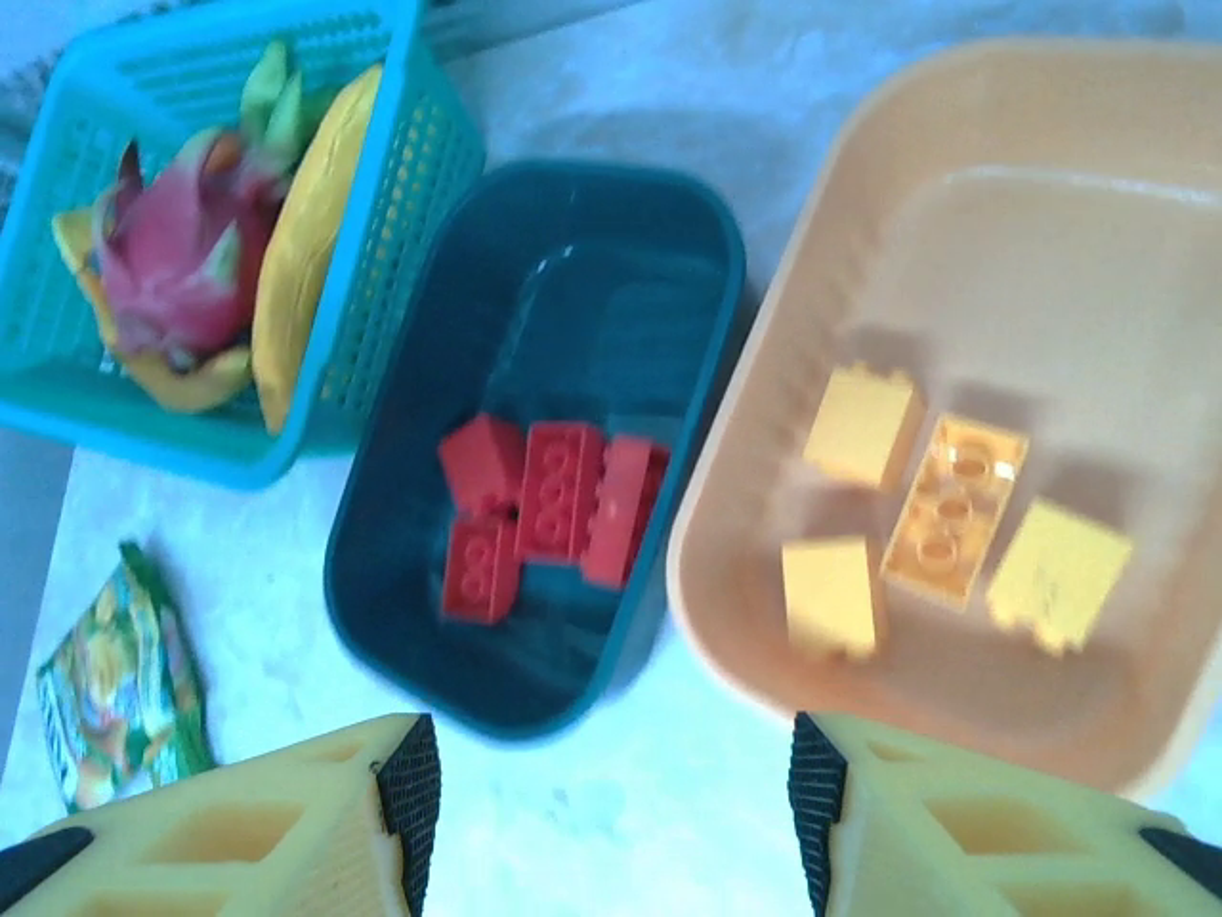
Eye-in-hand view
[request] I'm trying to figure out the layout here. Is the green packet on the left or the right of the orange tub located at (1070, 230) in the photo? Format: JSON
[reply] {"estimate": "left"}
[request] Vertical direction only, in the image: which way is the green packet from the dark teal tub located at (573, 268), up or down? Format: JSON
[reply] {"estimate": "down"}
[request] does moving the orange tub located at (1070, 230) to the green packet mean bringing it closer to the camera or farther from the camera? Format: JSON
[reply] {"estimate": "farther"}
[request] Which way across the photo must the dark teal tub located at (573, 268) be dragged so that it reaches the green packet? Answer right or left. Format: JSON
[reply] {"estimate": "left"}
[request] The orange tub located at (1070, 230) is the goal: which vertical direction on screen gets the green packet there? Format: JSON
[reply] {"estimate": "up"}
